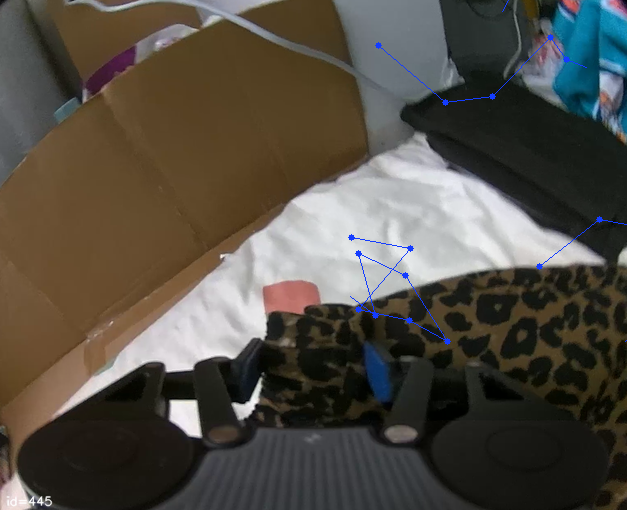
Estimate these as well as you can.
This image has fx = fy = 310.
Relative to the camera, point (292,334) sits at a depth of 0.131 m.
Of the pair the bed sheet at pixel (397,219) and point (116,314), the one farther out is point (116,314).
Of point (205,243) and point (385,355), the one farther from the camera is point (205,243).
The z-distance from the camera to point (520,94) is 0.268 m.
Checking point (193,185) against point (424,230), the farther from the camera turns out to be point (193,185).
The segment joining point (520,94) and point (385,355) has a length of 0.369 m.
